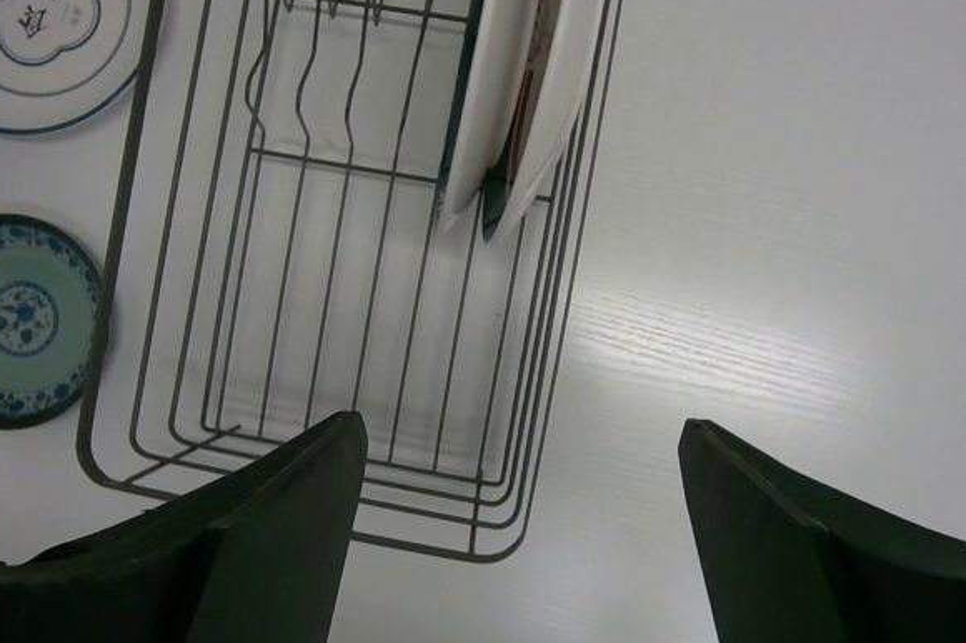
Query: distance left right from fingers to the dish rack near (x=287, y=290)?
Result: left: 166 millimeters
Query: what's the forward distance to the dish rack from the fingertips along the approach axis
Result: about 248 millimeters
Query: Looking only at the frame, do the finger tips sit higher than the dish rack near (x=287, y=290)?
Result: no
